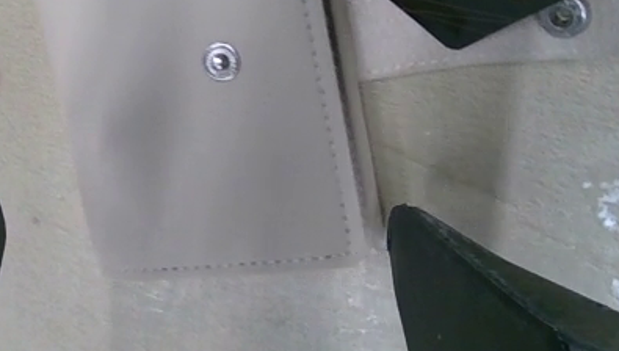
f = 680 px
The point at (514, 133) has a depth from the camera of 16.2 cm.
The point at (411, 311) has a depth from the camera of 13.6 cm.
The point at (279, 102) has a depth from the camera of 16.0 cm.
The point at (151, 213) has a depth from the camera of 17.7 cm.
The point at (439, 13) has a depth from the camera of 14.8 cm.
